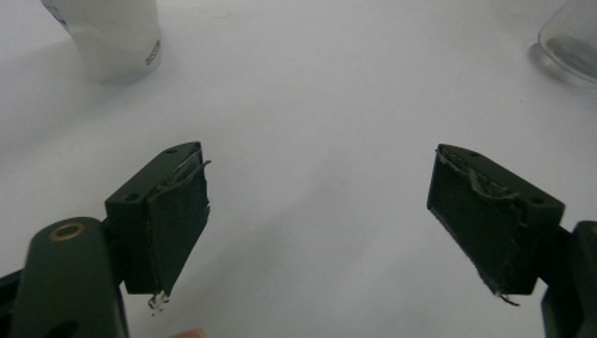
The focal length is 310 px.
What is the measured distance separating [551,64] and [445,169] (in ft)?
0.904

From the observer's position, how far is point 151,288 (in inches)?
2.93

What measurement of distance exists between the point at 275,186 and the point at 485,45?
246 mm

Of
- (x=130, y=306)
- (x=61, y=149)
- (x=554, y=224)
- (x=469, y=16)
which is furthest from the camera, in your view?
(x=469, y=16)

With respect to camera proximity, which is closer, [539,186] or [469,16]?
[539,186]

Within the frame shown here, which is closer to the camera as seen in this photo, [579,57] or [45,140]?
[45,140]

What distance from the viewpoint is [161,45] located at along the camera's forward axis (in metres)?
0.205

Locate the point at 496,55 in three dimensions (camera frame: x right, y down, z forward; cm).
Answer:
(17.6, -10.1, 26.9)

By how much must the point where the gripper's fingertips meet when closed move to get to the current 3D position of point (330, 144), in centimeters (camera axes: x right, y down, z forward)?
(1.4, -1.0, 7.6)

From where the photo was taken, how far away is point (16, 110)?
161mm

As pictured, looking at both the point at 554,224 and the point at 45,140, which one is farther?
the point at 45,140

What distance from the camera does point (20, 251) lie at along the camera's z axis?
125 mm

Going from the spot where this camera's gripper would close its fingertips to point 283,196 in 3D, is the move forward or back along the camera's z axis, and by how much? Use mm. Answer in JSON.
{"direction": "forward", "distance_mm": 51}

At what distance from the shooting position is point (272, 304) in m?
0.130

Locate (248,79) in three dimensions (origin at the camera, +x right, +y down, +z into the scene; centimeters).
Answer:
(-3.3, -5.9, 20.2)

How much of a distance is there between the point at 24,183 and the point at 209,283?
0.099m

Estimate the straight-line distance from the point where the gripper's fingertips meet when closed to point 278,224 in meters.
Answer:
0.055

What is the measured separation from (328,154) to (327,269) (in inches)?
2.63

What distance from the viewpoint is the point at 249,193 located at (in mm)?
157

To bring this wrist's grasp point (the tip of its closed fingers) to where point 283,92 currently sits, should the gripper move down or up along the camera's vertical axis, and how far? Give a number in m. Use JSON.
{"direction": "up", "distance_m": 0.046}

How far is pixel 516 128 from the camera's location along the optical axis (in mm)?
221

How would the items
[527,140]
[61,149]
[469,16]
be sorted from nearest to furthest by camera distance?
[61,149]
[527,140]
[469,16]

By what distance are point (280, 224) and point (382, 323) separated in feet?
0.207

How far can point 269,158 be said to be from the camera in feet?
0.559

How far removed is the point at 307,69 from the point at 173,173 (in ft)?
0.516

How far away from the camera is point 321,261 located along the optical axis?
14.4 cm

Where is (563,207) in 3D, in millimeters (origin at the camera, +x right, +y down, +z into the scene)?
(59, 9, 68)
